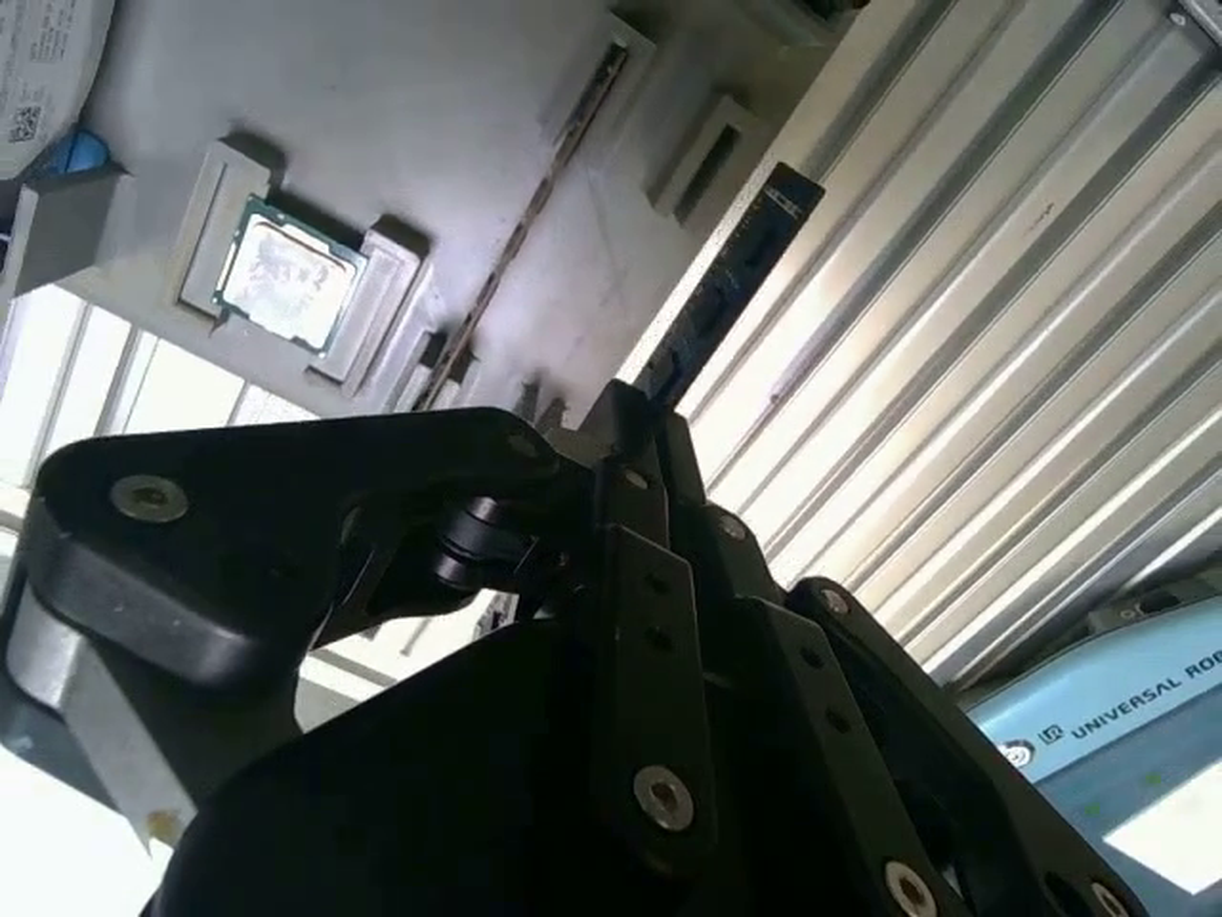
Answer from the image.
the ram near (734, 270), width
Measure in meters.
roughly 0.010 meters

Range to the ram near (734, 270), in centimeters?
That's 14.0 centimeters.

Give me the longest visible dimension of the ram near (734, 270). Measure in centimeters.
Looks like 4.9 centimeters.

